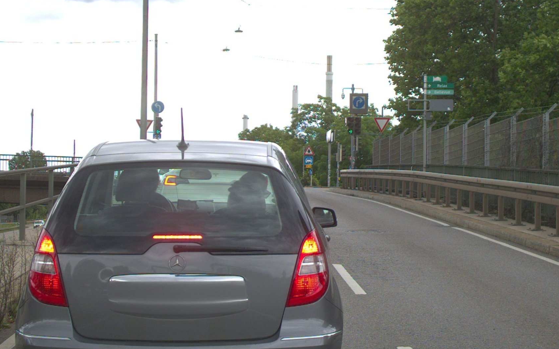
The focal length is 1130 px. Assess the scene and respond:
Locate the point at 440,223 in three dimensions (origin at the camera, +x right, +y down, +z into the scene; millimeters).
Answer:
(3380, 1029, 23862)

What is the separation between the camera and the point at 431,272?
14.2 m

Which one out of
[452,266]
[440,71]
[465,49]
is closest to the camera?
[452,266]

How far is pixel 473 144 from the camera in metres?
30.1

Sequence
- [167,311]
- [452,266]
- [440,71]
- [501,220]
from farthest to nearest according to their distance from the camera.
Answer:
[440,71]
[501,220]
[452,266]
[167,311]

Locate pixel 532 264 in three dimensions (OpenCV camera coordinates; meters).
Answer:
(3.43, 1.22, 15.40)

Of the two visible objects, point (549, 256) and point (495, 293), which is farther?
point (549, 256)

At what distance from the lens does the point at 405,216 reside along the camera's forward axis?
1040 inches

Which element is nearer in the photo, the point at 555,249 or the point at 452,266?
the point at 452,266

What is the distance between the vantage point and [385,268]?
48.1 ft

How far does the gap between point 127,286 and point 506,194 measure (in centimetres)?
1717

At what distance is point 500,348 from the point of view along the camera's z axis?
29.7 feet

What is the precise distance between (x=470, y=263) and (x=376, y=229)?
6.06 meters

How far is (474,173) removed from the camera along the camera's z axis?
94.3 feet

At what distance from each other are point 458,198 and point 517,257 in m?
11.2

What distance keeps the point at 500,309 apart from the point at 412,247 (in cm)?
668

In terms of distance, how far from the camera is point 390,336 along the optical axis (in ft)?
30.8

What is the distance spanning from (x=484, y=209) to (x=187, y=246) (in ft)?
65.0

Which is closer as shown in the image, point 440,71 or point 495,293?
point 495,293

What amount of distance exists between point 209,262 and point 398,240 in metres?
13.7

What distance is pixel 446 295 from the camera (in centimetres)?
1215

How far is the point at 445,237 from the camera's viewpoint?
19.9 m

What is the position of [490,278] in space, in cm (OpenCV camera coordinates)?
(255, 125, 1371)
